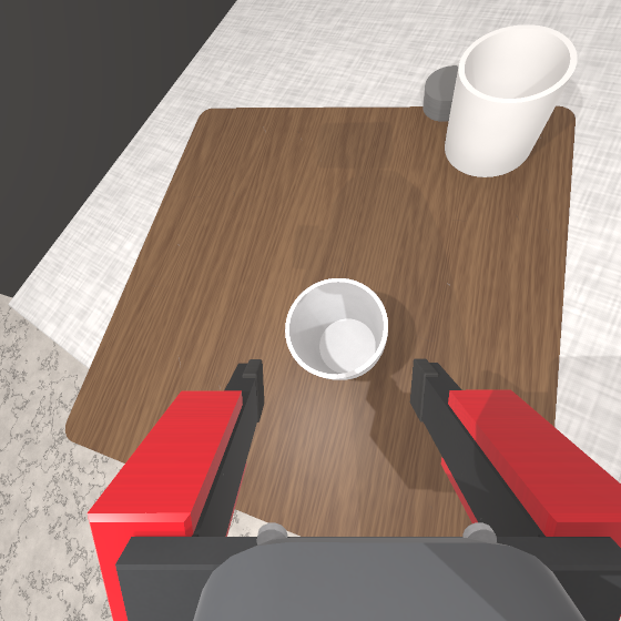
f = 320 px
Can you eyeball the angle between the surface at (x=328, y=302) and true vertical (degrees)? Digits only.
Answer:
7
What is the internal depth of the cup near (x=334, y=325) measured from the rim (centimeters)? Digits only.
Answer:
6.8
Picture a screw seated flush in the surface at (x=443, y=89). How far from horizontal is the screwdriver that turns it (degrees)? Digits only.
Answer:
90
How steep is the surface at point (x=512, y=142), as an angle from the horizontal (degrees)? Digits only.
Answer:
89
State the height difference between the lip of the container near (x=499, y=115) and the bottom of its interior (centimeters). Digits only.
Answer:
7.9
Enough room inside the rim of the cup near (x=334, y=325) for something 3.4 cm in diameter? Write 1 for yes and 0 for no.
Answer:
1
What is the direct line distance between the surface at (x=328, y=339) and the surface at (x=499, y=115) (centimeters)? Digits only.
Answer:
22.8
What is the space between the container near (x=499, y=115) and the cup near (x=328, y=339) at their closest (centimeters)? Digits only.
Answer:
17.2
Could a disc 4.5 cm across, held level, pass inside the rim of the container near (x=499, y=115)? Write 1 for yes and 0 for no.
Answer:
1
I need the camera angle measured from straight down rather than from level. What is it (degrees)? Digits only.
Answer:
23
